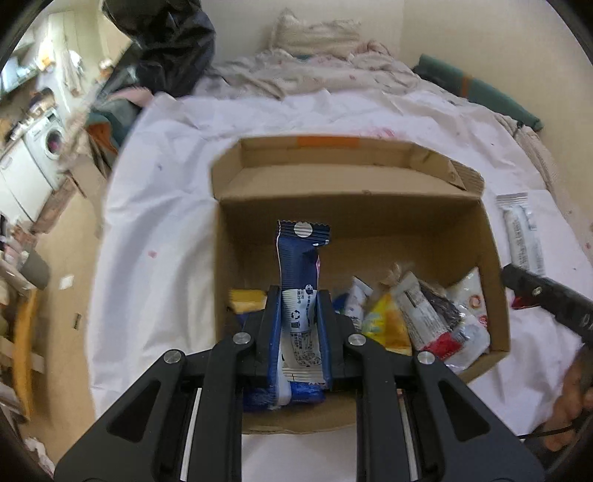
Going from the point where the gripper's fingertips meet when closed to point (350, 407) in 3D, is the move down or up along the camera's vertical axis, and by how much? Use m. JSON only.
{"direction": "down", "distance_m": 0.108}

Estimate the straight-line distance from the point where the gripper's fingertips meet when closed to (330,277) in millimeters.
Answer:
135

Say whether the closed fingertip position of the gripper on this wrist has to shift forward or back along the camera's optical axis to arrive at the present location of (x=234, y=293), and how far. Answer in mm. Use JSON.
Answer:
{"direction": "forward", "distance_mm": 30}

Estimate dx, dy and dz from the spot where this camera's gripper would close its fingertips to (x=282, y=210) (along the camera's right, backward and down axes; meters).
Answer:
(-0.013, -0.068, -0.059)

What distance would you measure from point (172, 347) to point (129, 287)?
0.112 m

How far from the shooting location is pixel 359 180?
0.222m

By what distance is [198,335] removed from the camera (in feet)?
0.791

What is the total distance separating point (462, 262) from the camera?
23.5cm

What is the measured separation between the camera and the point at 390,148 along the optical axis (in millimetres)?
340

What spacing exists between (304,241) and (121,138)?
1.462 feet

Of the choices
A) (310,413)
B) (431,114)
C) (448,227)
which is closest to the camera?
(310,413)

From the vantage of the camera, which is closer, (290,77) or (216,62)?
(290,77)

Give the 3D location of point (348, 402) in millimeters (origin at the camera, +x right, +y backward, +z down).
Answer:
(46, -161, 146)

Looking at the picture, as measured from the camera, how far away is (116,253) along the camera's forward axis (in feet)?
0.841

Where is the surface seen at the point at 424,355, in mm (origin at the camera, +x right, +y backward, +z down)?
(45, -64, 42)

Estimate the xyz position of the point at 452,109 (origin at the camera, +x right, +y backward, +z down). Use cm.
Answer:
(54.9, -57.6, -45.3)

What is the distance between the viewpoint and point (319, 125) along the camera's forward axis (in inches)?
21.12

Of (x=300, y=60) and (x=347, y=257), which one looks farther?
(x=300, y=60)

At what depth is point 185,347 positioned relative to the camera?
23.1 centimetres

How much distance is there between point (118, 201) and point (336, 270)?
0.354m

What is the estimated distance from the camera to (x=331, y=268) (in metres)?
0.263

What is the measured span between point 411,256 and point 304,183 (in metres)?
0.176

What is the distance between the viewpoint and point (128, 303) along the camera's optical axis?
24.7cm

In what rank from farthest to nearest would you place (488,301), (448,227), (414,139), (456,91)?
(456,91), (414,139), (448,227), (488,301)

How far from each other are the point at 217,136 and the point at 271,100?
1.078ft

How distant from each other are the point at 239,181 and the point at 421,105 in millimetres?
700

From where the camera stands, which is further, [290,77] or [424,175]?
[290,77]
